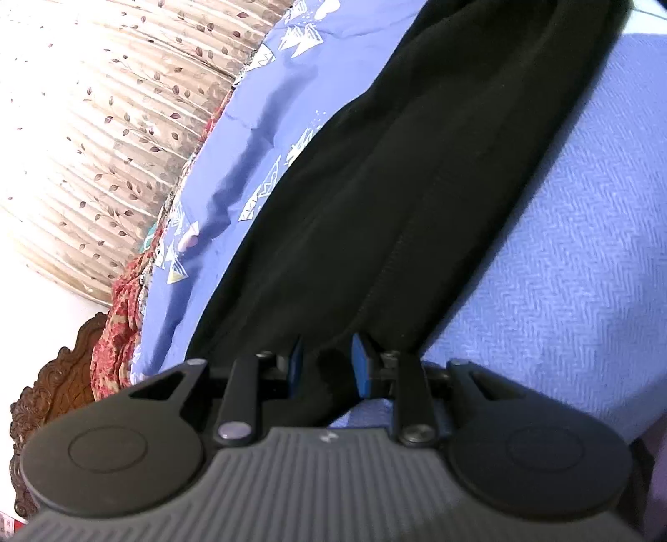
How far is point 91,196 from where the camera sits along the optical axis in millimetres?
1185

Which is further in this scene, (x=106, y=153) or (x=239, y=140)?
(x=106, y=153)

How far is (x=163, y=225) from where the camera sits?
46.01 inches

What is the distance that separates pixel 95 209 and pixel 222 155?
3.677 ft

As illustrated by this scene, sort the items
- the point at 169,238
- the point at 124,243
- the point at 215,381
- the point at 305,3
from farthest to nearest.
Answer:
the point at 124,243
the point at 169,238
the point at 305,3
the point at 215,381

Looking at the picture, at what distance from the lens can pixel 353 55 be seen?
1.241 ft

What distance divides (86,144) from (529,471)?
167.5 cm

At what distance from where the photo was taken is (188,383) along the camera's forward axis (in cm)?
7.3

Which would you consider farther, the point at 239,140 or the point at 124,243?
the point at 124,243

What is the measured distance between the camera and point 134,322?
1015 millimetres

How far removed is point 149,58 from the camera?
3.107 ft

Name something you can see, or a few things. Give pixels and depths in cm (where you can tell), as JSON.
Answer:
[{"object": "pale curtain", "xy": [104, 125], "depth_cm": 103.7}, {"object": "pants", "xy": [395, 186]}]

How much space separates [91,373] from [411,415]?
1.546 m

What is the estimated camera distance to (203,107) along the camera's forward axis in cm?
117.2

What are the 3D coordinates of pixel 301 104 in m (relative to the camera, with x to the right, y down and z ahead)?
(-0.050, -0.300, 0.509)

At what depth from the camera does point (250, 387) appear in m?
0.074

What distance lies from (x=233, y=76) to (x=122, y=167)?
0.663 meters

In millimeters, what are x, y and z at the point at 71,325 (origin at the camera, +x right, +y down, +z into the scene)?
(-1406, 308, 1243)
